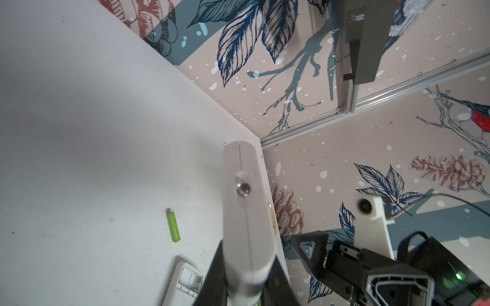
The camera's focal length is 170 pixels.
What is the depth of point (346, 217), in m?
0.662
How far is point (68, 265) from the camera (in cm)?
16.4
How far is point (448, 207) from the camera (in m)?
0.539
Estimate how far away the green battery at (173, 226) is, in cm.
24.9
